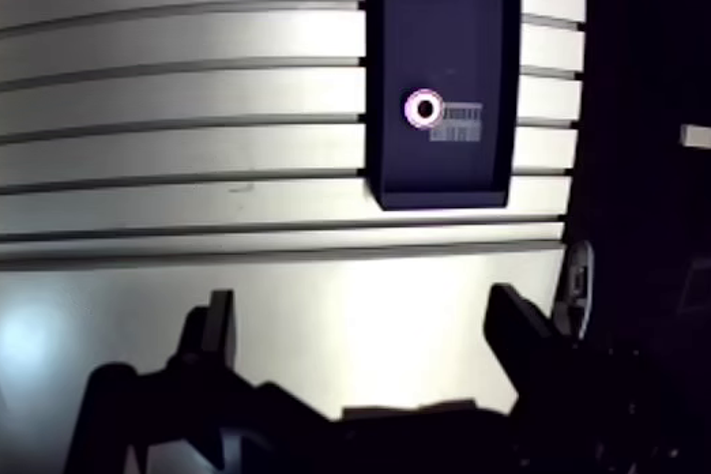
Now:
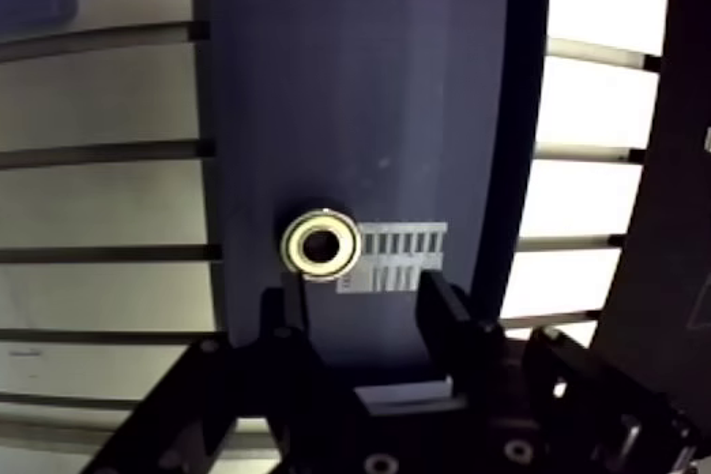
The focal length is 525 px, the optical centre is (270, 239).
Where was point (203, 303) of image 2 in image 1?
[360, 148]
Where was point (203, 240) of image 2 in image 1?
[363, 110]
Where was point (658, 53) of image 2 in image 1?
[583, 21]
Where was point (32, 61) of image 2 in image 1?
[281, 12]
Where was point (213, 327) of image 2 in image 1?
[363, 164]
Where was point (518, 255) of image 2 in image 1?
[518, 128]
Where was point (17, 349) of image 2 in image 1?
[235, 186]
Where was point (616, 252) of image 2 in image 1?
[574, 132]
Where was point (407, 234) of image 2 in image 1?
[463, 109]
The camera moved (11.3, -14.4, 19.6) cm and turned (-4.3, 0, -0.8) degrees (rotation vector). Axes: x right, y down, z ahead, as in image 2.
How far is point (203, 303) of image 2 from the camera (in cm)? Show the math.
Same point in image 1: (360, 148)
Lens distortion: small
Corrected for the turn = (360, 148) rotated by (4.3, 0, 0.8) degrees = (363, 108)
Shift in y = 108 - 303 = -195 px
Pixels from centre = 108 - 239 = -131 px
Depth = (focal length * move down - pixels from centre * move ahead) / shift = (525 * (-14.4) - (-131) * 19.6) / (-195) = (-7560 - (-2567.6)) / (-195) = -4992.4 / (-195) = 25.6 cm
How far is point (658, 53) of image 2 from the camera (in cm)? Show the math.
Same point in image 1: (583, 21)
Lens distortion: too large to triangulate
Depth by eye ~ 19.5 cm
